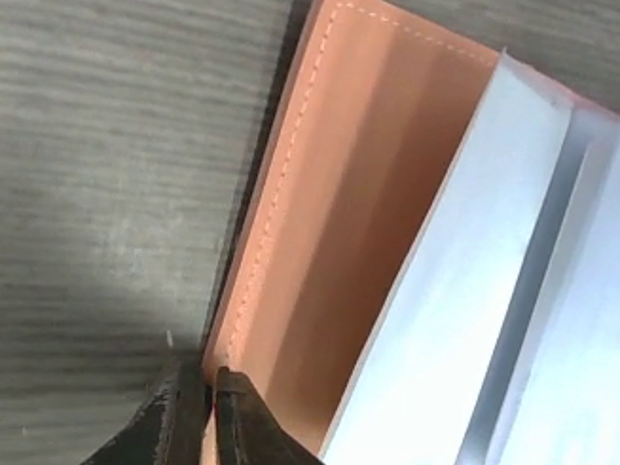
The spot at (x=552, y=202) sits 18.3 cm from the camera.
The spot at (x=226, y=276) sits 15.0 cm from the camera.
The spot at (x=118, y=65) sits 12.9 cm from the camera.
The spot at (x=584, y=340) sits 20.0 cm from the camera.
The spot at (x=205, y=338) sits 15.0 cm from the camera.
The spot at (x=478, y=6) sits 17.1 cm from the camera.
